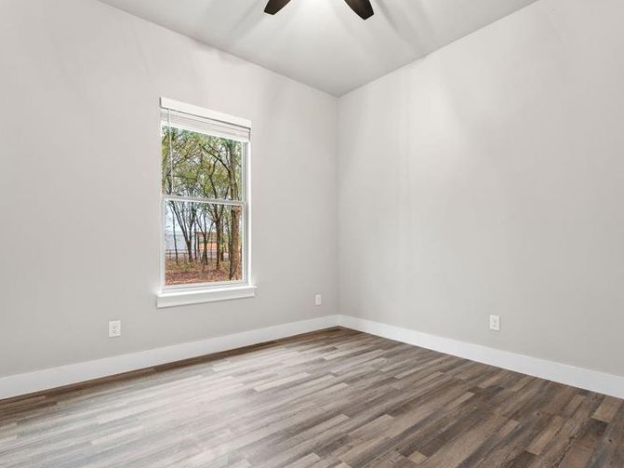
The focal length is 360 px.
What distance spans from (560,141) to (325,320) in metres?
2.91

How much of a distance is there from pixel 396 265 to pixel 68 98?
3095 mm

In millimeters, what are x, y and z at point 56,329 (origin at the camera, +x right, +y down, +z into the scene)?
(-1795, 686, 2675)

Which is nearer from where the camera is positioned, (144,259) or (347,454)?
(347,454)

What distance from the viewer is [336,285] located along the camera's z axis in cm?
439

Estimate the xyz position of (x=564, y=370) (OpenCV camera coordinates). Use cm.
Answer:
(183, 99, 244)

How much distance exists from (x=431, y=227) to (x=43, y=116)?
3.19 metres

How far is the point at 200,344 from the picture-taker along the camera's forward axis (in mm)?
3284

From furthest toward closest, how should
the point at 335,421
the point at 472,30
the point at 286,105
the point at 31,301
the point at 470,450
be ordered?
the point at 286,105 → the point at 472,30 → the point at 31,301 → the point at 335,421 → the point at 470,450

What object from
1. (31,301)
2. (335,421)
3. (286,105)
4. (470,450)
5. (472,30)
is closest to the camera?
(470,450)

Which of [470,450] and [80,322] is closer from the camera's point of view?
[470,450]

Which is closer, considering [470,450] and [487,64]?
[470,450]

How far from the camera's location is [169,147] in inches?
130

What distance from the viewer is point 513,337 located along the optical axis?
2739 millimetres

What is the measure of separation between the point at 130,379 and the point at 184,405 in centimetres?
71

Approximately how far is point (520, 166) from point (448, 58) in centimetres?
126

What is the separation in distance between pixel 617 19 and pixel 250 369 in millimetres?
3575

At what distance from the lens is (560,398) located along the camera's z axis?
2.19m

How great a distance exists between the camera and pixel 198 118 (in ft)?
11.2

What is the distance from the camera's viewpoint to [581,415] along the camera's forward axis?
77.6 inches

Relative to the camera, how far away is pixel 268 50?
11.5 ft

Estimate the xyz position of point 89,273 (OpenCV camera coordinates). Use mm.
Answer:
(-1641, 299, 2818)

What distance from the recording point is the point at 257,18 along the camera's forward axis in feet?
9.93
